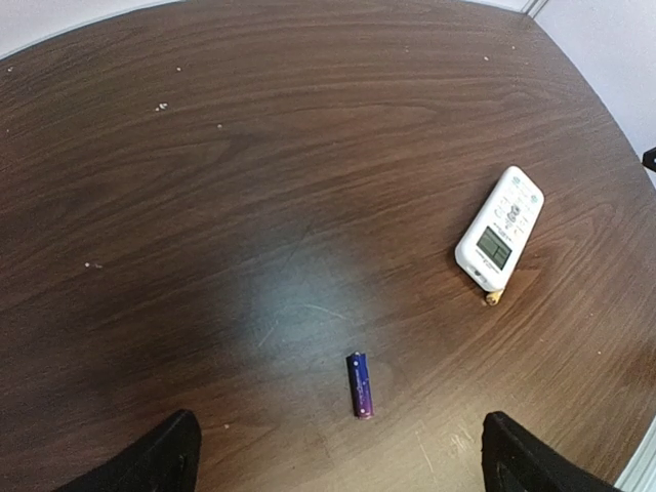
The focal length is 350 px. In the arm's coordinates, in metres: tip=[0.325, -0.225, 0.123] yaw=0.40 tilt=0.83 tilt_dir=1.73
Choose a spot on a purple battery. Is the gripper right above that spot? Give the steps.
Purple battery: at (356, 361)
Where the gripper would land: (291, 408)
Error right in the image ≈ 0.041 m
Error up in the image ≈ 0.032 m
Image right, in the arm's axes = (cos(yaw), sin(yaw)) = (cos(0.40), sin(0.40)) = (0.921, 0.389)
Image up, in the arm's axes = (-sin(yaw), cos(yaw)) = (-0.389, 0.921)
Move = error right · image right + error up · image up = 0.041 · (0.921, 0.389) + 0.032 · (-0.389, 0.921) = (0.025, 0.045) m
New position = tip + move = (0.325, -0.225) + (0.025, 0.045) = (0.350, -0.180) m
Length of the move = √(0.025² + 0.045²) = 0.051 m
Lined up (within 0.02 m)? 0.051 ≥ 0.02, so no
